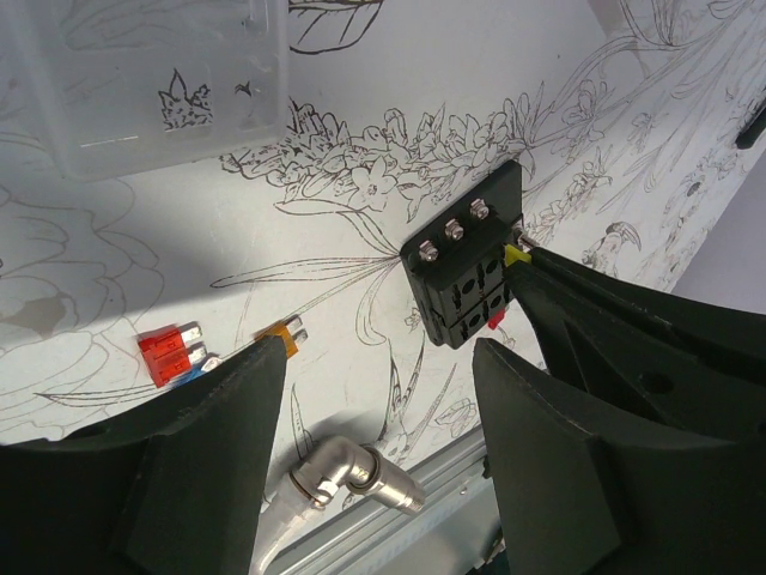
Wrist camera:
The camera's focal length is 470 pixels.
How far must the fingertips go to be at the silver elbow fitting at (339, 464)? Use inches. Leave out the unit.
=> 4.4
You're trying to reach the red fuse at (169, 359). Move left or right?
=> left
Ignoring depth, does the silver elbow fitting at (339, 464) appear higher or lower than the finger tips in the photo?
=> lower
